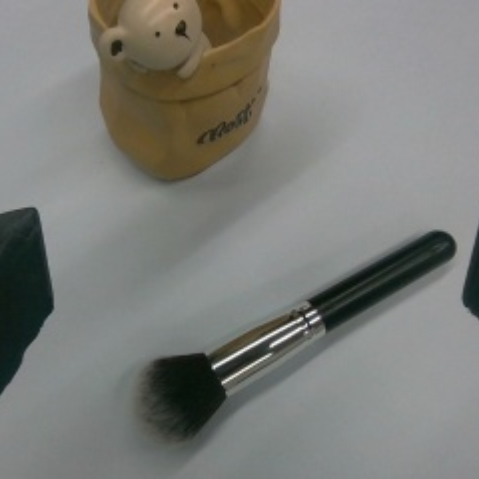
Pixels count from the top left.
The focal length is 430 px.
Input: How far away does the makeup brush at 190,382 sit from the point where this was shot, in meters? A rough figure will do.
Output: Maybe 0.17m.
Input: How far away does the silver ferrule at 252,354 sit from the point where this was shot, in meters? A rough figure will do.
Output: Maybe 0.18m.
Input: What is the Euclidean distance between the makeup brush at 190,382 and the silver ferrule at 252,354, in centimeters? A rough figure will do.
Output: Approximately 3cm.
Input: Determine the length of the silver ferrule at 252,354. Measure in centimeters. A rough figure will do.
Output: Roughly 5cm.
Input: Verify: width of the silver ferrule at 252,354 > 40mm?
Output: No.
